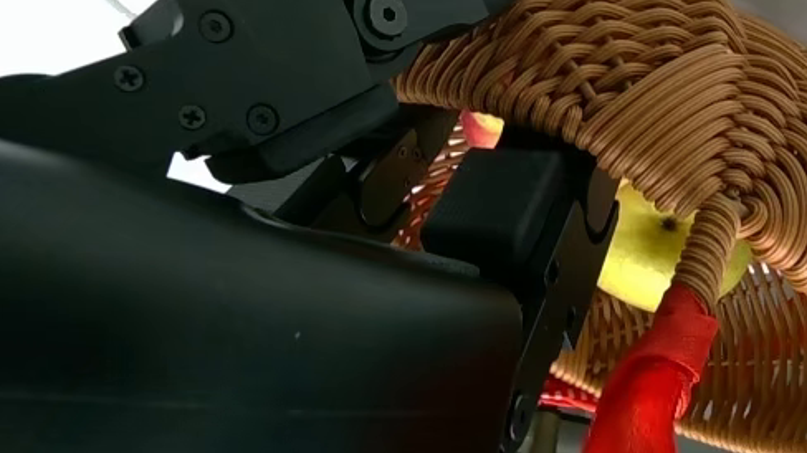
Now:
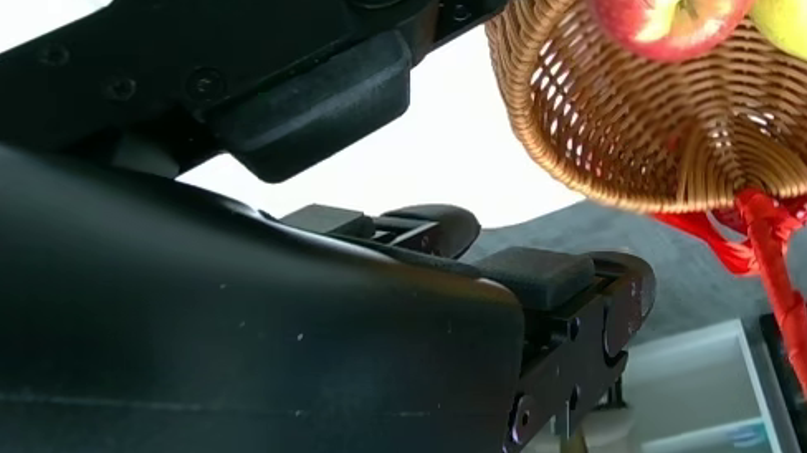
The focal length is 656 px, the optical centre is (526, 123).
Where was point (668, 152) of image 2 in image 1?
hidden
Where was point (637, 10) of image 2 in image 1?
hidden
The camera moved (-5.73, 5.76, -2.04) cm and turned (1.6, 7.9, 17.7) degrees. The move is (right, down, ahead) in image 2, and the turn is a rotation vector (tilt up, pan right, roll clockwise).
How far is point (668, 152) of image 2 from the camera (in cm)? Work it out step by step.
In image 1: hidden, so can't triangulate
Depth by eye ≈ 33.4 cm
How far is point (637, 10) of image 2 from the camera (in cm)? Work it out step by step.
In image 1: hidden, so can't triangulate
Depth by eye ≈ 22.9 cm
